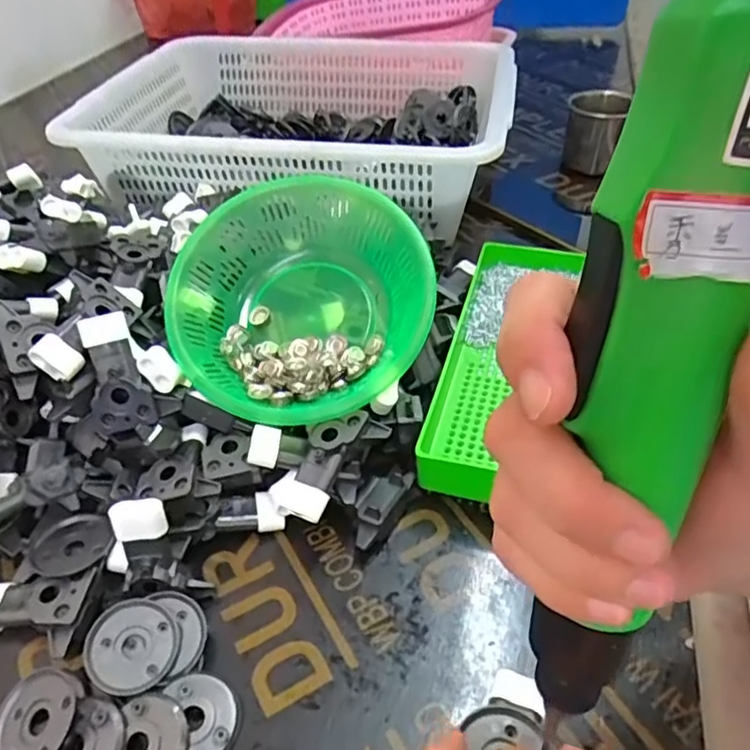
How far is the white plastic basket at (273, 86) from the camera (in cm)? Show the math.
Edge pixels: (52, 118), (503, 151)
True size ≈ 44.4 cm
Apparent size = √((503 − 52)² + (151 − 118)²) = 452 px
Focal length ≈ 640 px
Distance = focal length × true size / apparent size = 640 × 44.4 / 452 = 62.9 cm
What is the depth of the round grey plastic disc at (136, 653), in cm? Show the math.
Edge pixels: (131, 599), (131, 696)
True size ≈ 4.8 cm
Apparent size = 696 − 599 = 97 px
Distance = focal length × true size / apparent size = 640 × 4.8 / 97 = 31.7 cm
